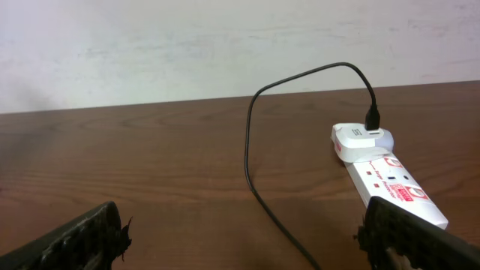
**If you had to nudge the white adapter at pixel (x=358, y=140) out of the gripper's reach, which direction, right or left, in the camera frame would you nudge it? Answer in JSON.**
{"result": "right"}

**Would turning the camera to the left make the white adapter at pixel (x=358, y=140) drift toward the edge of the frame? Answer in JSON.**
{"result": "yes"}

